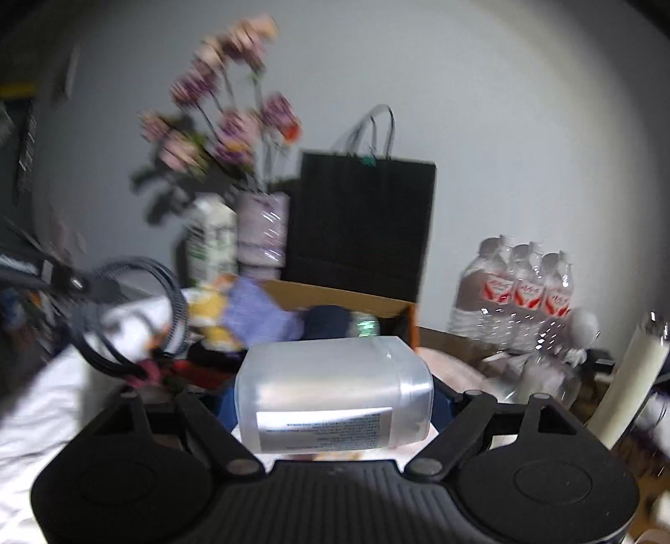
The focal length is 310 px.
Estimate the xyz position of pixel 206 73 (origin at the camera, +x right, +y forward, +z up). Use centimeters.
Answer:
(-20.8, 36.5, 36.2)

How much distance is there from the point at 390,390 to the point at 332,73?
0.649 meters

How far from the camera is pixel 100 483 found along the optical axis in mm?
40

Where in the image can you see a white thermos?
(632, 377)

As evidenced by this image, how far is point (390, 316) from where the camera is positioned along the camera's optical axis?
18.95 inches

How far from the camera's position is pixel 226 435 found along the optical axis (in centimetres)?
6.7

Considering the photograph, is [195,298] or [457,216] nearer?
[195,298]

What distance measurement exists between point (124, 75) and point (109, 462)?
134.3 centimetres

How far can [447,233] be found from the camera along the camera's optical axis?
55.5 centimetres

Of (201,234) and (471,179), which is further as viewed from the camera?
(201,234)

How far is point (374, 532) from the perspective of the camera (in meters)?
0.039

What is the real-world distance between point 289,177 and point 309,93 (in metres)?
0.195

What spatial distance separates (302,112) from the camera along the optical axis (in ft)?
1.877

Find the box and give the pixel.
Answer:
[335, 299]

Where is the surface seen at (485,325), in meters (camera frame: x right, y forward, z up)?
(0.300, 0.579, -0.050)

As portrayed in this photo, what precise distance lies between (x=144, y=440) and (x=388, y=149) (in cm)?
59.7

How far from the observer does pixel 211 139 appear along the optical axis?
550mm

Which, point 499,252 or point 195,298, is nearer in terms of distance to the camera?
point 195,298

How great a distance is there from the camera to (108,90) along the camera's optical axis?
2.554 feet

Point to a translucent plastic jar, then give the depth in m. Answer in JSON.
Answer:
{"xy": [335, 393], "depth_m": 0.100}
